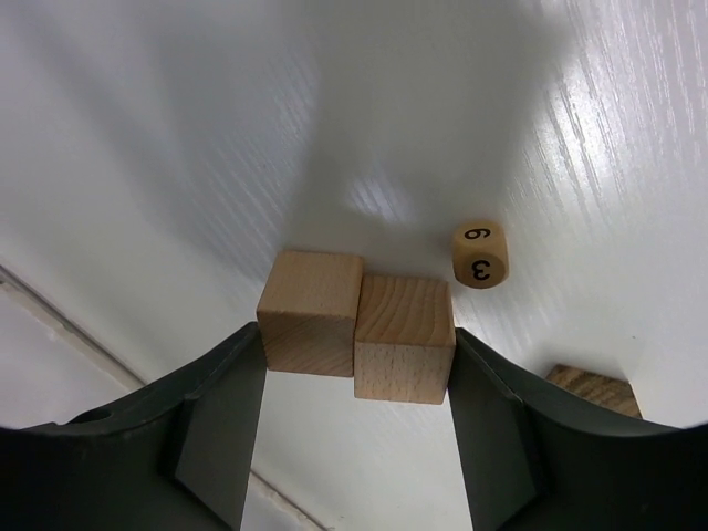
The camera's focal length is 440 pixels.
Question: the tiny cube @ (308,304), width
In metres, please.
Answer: 0.029 metres

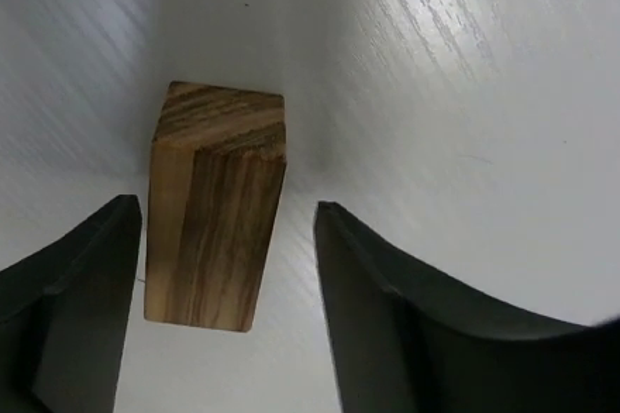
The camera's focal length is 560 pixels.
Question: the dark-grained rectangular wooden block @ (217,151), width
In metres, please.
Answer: 0.029 metres

